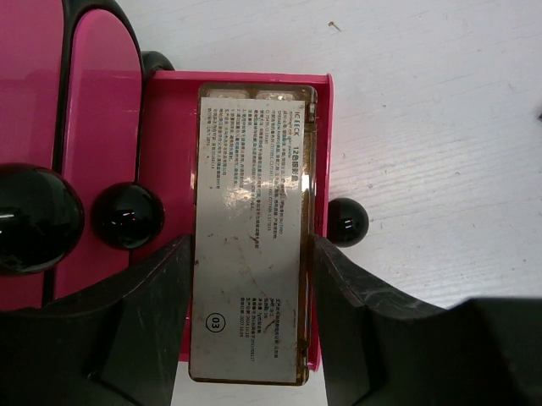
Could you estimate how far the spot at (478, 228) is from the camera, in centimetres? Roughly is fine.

About 22 centimetres from the camera.

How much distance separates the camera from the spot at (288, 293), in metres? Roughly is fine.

It's roughly 0.14 metres from the lens.

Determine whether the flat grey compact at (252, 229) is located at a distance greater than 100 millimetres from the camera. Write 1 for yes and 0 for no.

1

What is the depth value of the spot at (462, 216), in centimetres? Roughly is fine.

22 centimetres.

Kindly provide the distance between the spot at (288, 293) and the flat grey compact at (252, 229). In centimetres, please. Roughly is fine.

Looks like 3 centimetres.

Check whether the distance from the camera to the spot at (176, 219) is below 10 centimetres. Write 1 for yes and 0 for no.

0

